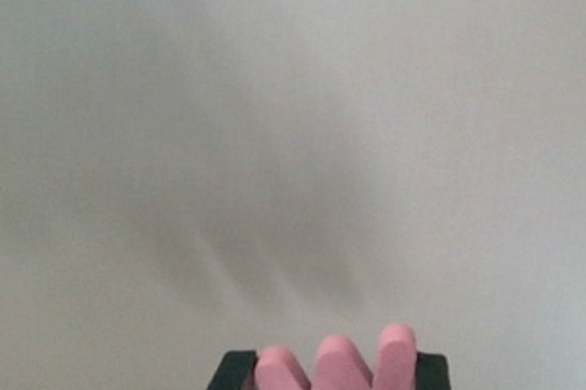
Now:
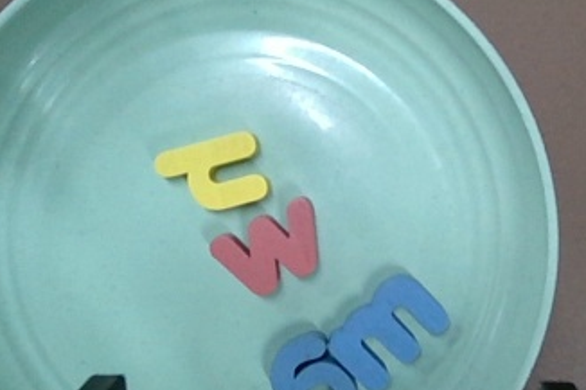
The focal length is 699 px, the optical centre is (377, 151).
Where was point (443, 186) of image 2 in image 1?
out of view
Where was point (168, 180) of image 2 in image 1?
out of view
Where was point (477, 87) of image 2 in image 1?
out of view
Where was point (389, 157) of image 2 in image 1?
out of view
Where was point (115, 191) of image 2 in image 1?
out of view
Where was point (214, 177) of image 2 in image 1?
out of view
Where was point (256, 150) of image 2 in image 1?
out of view
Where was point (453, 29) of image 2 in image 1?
out of view
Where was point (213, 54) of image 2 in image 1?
out of view
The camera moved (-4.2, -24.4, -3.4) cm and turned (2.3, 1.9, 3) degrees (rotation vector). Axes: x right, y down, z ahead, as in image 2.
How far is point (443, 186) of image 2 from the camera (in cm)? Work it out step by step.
Match in image 1: out of view, so can't triangulate
Estimated depth ≈ 23.5 cm
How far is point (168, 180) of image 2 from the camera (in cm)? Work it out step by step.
Match in image 1: out of view, so can't triangulate
Estimated depth ≈ 23.3 cm
